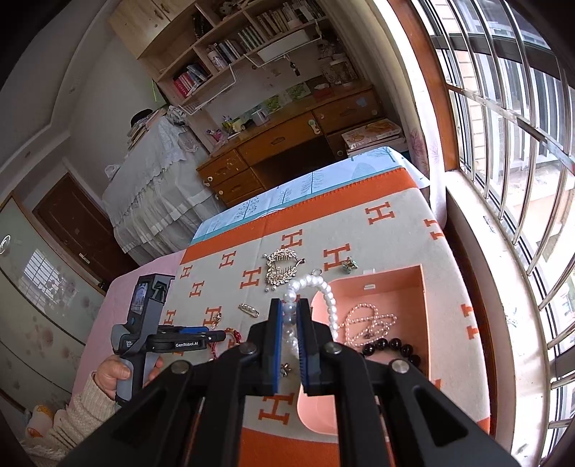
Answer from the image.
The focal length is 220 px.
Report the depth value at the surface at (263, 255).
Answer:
About 43.8 centimeters
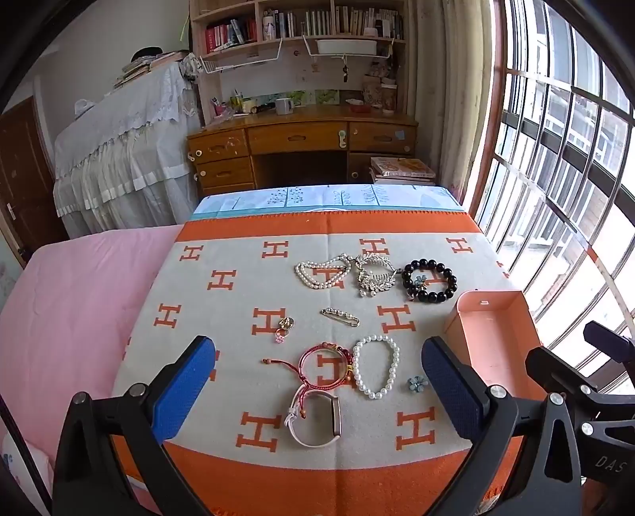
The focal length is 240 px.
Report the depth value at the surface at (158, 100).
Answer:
About 89.6 centimeters
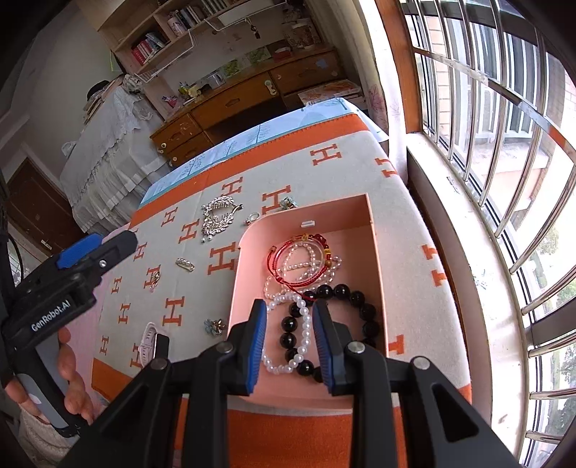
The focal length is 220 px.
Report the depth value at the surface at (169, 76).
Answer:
About 110.5 centimeters
